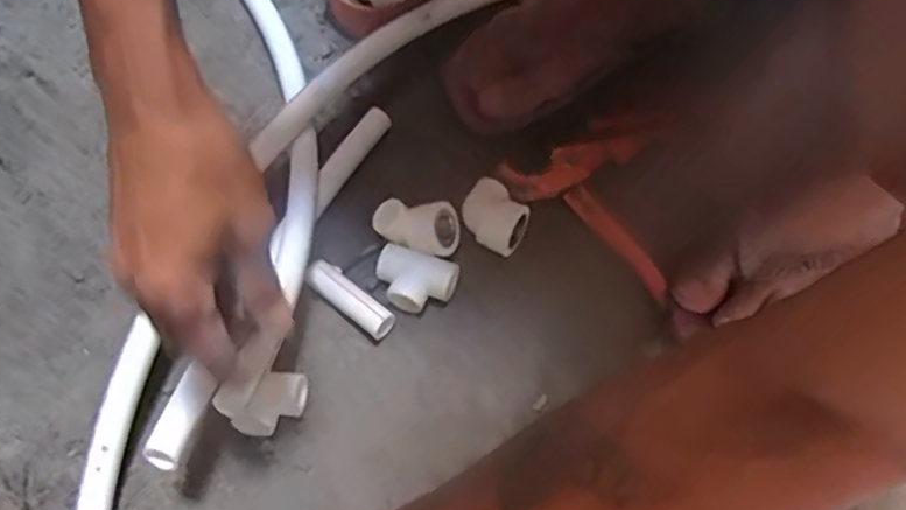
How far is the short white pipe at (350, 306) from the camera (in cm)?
50.0
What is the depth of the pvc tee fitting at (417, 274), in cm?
49.9
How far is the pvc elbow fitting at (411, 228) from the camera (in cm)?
51.5
